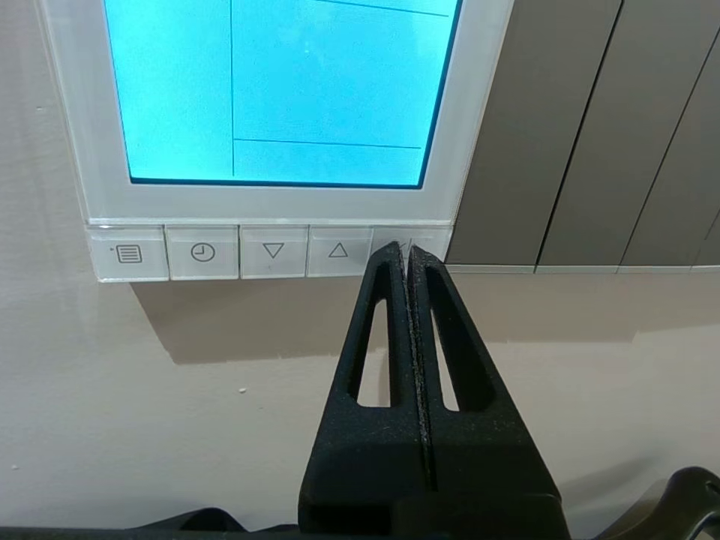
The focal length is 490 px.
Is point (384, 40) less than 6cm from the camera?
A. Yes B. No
B. No
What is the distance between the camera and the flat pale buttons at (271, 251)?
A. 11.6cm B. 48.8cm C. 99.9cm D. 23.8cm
A. 11.6cm
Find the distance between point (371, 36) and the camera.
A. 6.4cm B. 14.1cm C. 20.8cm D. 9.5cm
D. 9.5cm
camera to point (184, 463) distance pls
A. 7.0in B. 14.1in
A. 7.0in
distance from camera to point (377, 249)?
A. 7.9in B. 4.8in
B. 4.8in
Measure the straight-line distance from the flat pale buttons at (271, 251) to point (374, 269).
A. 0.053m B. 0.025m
B. 0.025m
